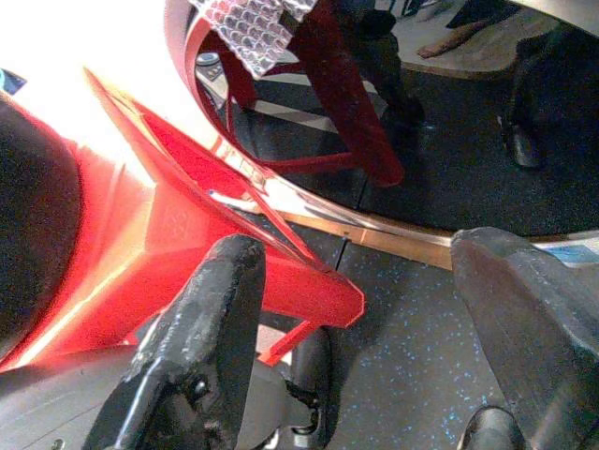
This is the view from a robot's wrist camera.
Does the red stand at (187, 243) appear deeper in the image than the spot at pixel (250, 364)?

yes

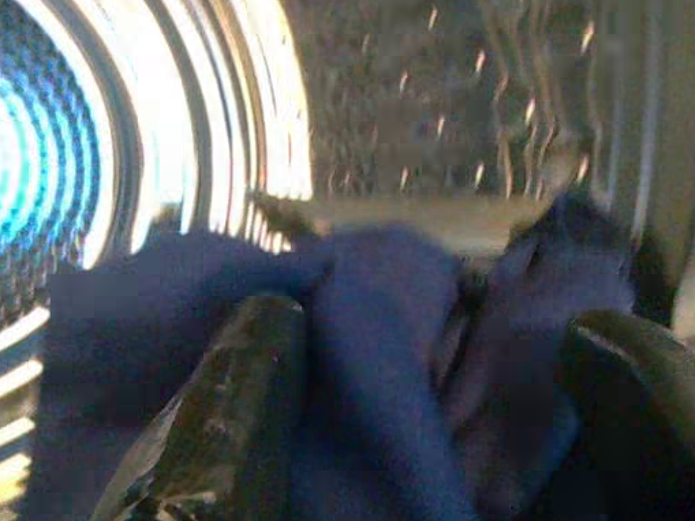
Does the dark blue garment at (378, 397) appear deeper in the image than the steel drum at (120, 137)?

no

